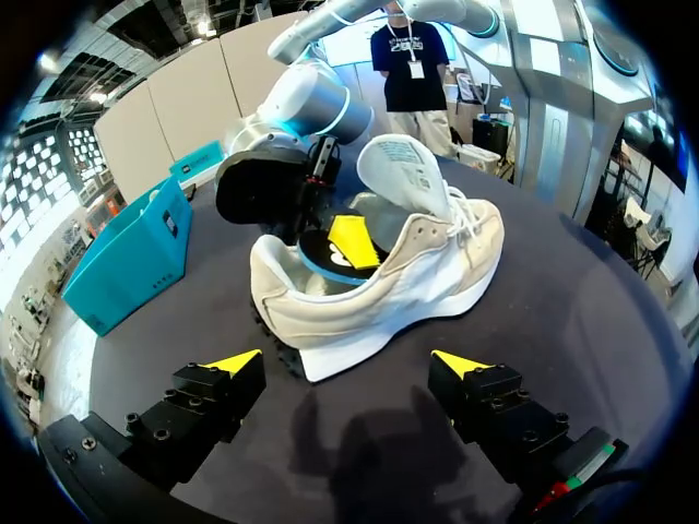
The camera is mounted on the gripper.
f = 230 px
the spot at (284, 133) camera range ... 247 mm
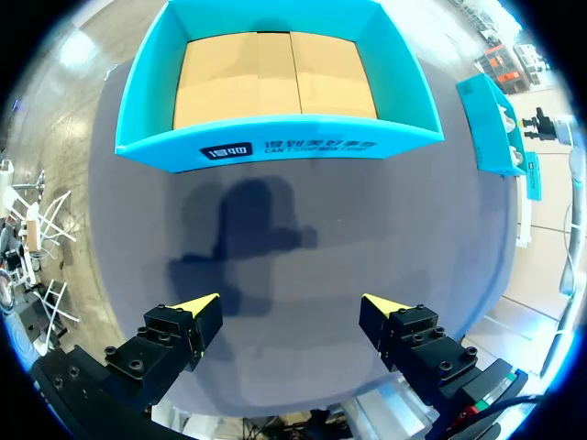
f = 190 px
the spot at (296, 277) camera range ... 306 mm
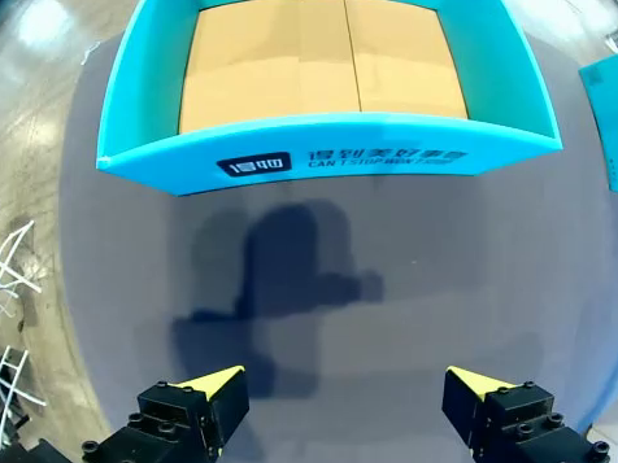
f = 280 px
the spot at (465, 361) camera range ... 290 mm
